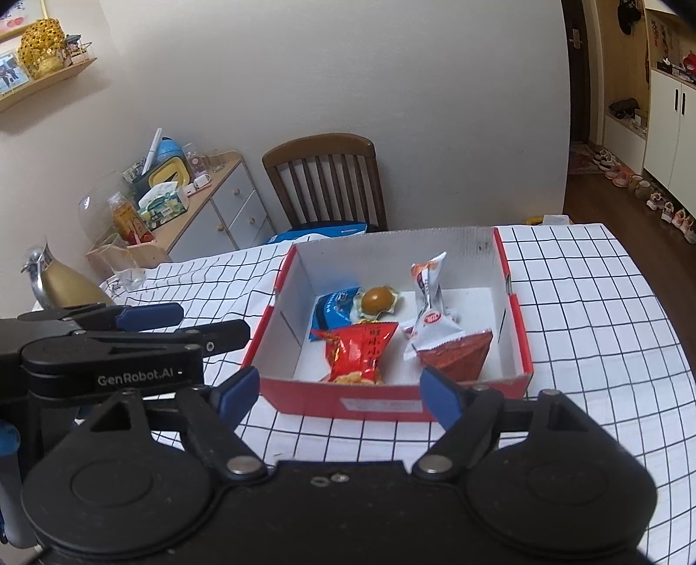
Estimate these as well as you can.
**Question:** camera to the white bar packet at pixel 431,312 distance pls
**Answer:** about 12.9 inches

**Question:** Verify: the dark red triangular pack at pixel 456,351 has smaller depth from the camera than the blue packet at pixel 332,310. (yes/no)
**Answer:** yes

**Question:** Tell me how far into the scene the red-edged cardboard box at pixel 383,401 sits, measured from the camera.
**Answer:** about 11.5 inches

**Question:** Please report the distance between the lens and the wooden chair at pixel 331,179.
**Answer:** about 45.9 inches

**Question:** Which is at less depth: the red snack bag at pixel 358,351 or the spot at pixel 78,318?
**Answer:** the spot at pixel 78,318

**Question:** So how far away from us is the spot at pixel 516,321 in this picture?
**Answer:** about 10.7 inches

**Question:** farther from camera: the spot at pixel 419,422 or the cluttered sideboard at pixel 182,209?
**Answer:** the cluttered sideboard at pixel 182,209

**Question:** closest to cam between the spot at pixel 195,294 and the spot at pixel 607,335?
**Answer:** the spot at pixel 607,335

